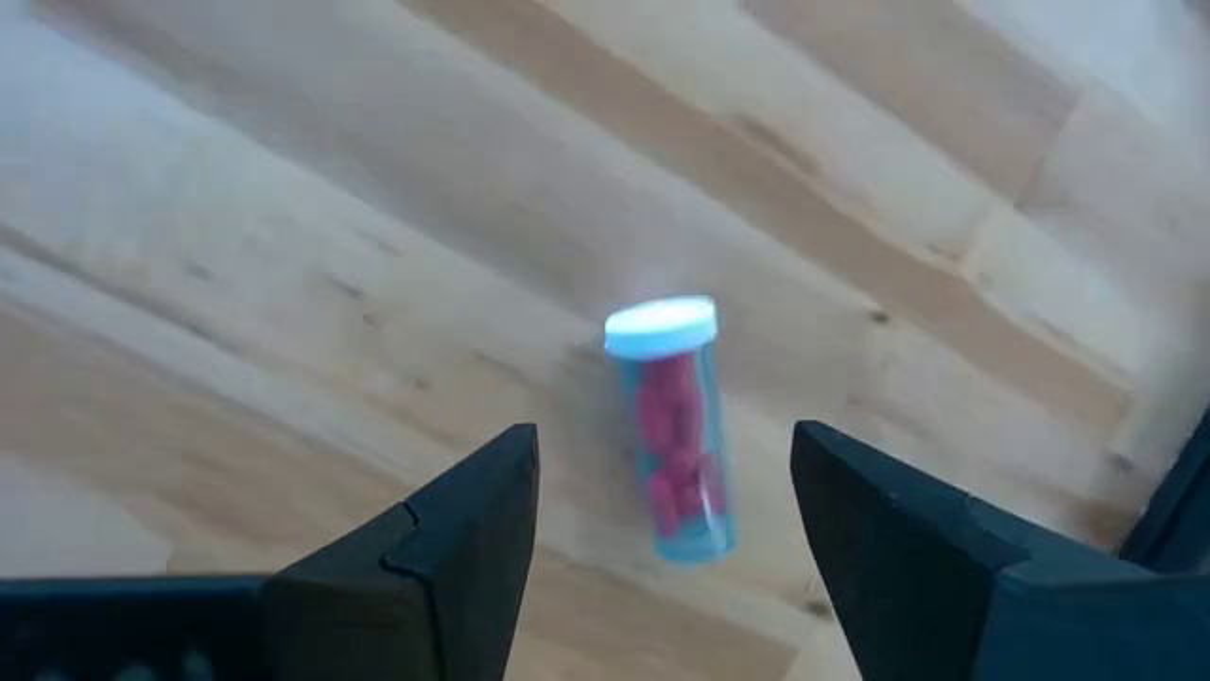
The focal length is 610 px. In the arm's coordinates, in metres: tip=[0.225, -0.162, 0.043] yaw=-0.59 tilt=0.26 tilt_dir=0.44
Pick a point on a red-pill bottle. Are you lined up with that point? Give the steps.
Red-pill bottle: pixel (662, 331)
Spot straight below the gripper: (639, 395)
Gap right in the image ~ 0.004 m
Gap up in the image ~ 0.016 m
Image right, in the arm's axes = (cos(yaw), sin(yaw)) = (cos(-0.59), sin(-0.59)) = (0.831, -0.556)
Image up, in the arm's axes = (-sin(yaw), cos(yaw)) = (0.556, 0.831)
Move = gap right * image right + gap up * image up = 0.004 * (0.831, -0.556) + 0.016 * (0.556, 0.831) = (0.012, 0.011) m
New position = tip + move = (0.225, -0.162) + (0.012, 0.011) = (0.237, -0.151) m
Length of the move = sqrt(0.012**2 + 0.011**2) = 0.016 m
Lined up (within 0.02 m)? 0.016 < 0.02, so yes
